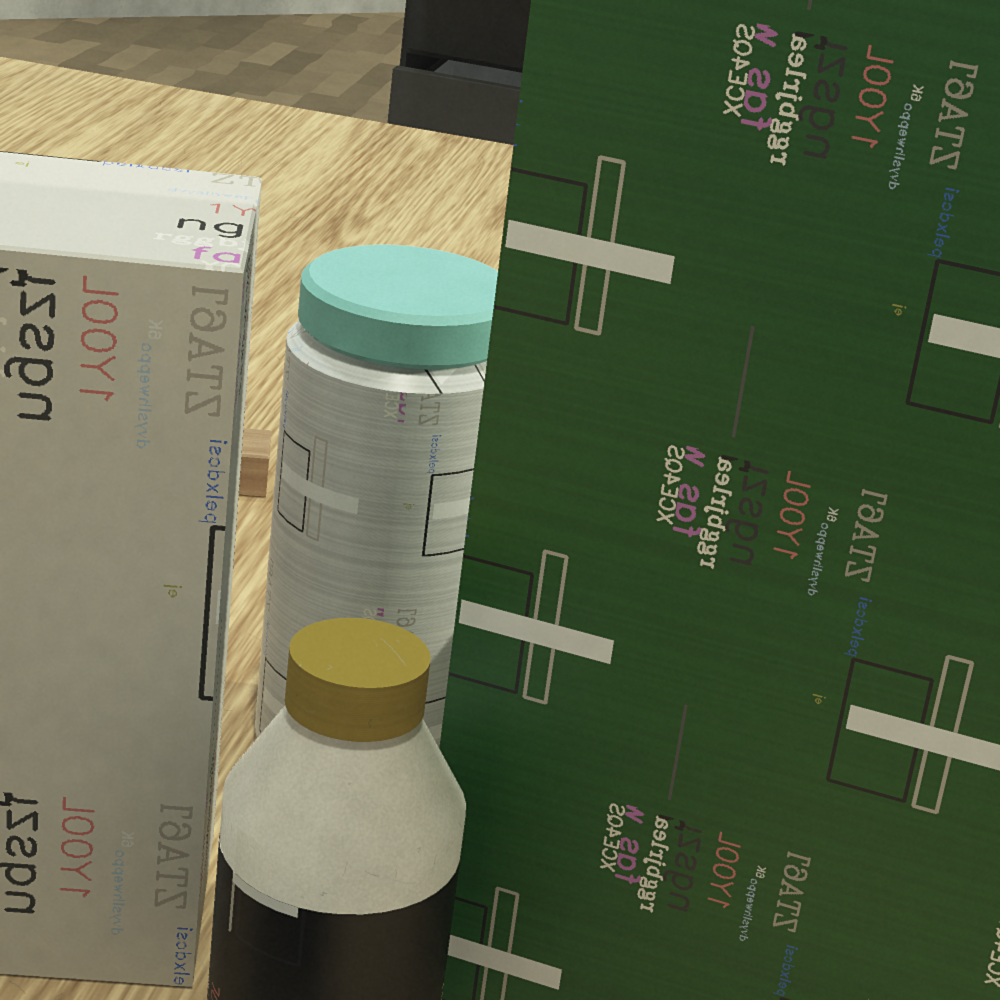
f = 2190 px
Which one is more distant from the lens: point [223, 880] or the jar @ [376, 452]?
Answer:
jar @ [376, 452]
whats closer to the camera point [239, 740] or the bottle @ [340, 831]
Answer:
bottle @ [340, 831]
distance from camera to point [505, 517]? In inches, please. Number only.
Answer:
18.9
